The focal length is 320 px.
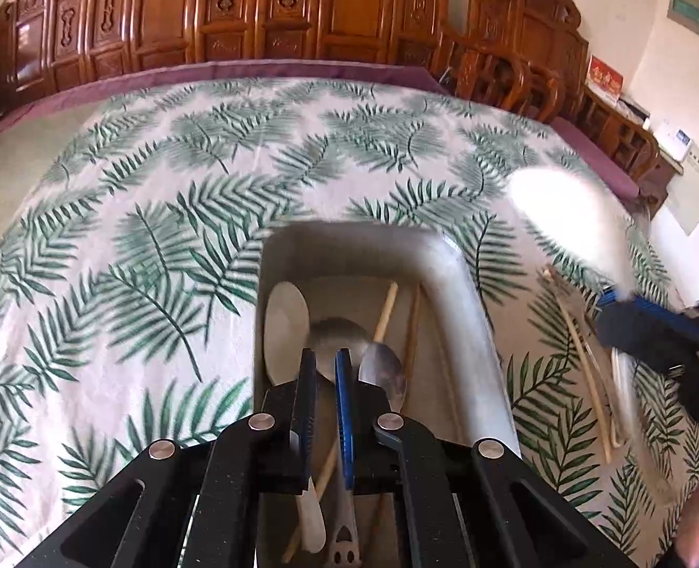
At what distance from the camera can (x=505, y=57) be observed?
620 mm

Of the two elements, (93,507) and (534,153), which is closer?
(93,507)

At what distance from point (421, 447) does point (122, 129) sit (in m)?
0.498

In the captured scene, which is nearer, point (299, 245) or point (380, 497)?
point (380, 497)

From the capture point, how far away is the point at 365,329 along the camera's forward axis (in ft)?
0.688

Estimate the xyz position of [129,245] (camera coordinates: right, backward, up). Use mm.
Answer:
(-181, -222, 31)

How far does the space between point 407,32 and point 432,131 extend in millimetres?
865

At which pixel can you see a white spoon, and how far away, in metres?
(285, 320), 0.183 metres

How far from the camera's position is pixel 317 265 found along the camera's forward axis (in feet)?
0.706

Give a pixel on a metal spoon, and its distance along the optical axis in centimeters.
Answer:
(382,373), 17.2 centimeters

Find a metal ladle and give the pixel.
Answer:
[335, 341]

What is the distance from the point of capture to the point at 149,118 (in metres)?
0.358

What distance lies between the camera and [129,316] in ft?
0.611

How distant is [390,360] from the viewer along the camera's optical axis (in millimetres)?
179

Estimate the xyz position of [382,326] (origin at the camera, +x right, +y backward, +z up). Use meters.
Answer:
(0.022, -0.213, -0.028)

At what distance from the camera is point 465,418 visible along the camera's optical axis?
176 mm

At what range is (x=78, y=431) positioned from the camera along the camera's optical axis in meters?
0.131

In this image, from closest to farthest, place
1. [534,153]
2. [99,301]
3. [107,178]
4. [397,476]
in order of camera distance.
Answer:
[397,476], [99,301], [107,178], [534,153]

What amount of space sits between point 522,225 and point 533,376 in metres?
0.182

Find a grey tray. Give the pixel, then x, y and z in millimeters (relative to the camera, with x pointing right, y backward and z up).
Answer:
(474, 341), at (72, -173, -33)

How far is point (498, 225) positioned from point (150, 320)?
1.078 ft
